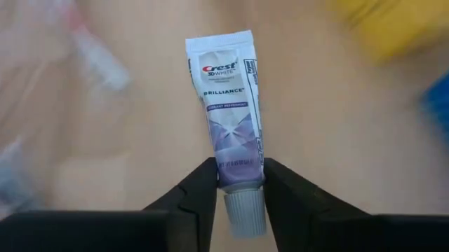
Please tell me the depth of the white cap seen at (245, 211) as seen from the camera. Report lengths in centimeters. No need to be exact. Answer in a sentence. The white cap seen at (245, 211) lies at roughly 9 cm from the camera.
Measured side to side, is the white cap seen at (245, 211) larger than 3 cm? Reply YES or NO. NO
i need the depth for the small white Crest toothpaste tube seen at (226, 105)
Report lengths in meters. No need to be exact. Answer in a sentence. The small white Crest toothpaste tube seen at (226, 105) sits 0.10 m from the camera.
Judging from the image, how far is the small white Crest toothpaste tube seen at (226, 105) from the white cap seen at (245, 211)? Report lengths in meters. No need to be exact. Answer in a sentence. distance from the small white Crest toothpaste tube seen at (226, 105) to the white cap seen at (245, 211) is roughly 0.05 m
